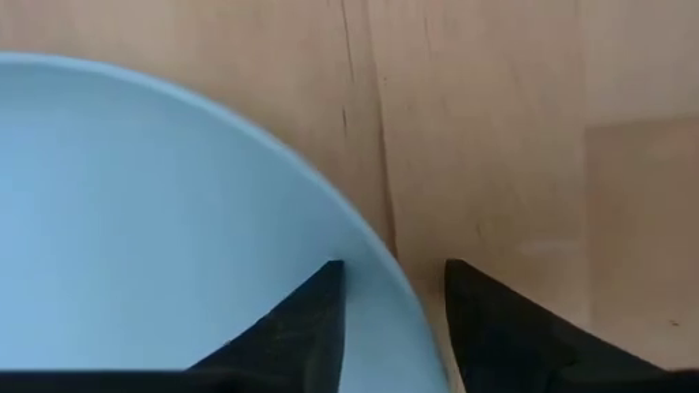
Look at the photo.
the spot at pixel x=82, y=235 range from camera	10.4 cm
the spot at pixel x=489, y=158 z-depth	10.2 cm
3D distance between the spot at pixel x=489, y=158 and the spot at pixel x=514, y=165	0.6 cm
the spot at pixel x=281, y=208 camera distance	9.9 cm
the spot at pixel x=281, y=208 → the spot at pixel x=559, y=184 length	6.5 cm
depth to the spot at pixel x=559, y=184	10.2 cm
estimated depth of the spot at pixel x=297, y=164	9.8 cm
